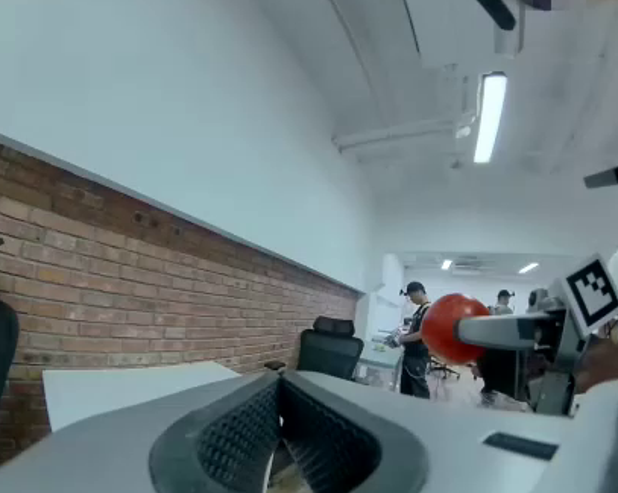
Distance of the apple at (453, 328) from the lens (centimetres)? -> The apple at (453, 328) sits about 21.3 cm away.
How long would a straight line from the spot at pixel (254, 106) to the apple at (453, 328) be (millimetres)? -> The distance is about 1368 mm.
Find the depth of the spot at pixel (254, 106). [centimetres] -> Approximately 117.0 cm.
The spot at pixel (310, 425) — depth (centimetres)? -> Its depth is about 7.9 cm.
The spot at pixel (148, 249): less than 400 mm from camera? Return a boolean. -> false
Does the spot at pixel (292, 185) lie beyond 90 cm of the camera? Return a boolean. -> true
